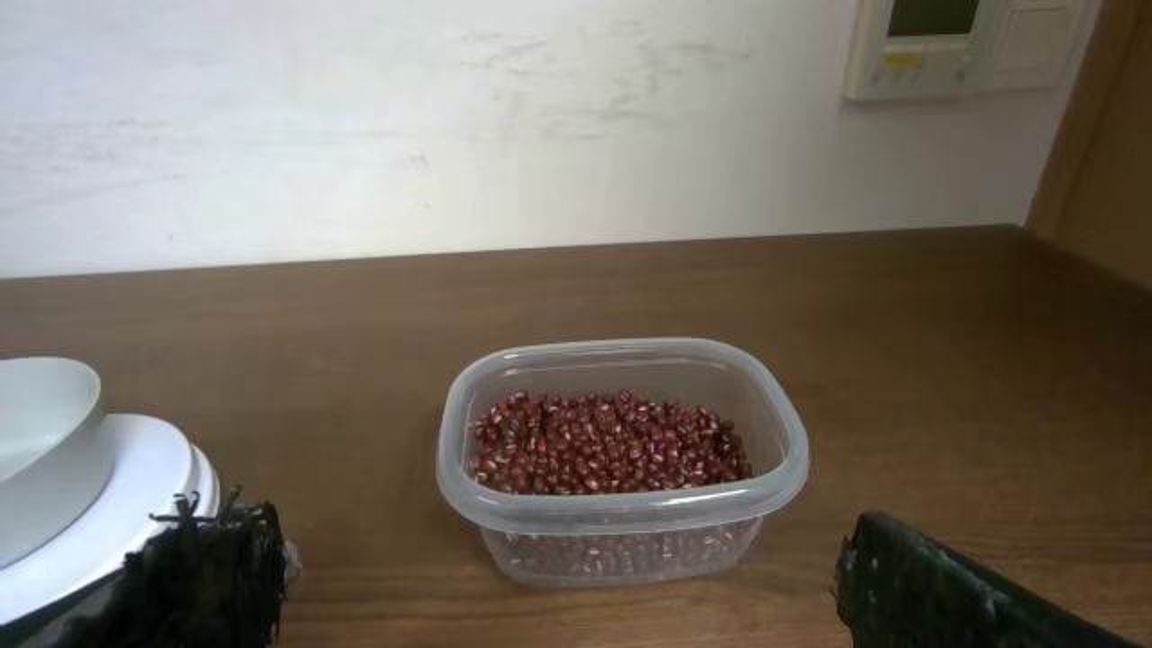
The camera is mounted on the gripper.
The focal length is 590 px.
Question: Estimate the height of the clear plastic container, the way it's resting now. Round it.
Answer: 0.07 m.

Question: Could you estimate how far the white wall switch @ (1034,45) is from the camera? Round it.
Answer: 0.56 m.

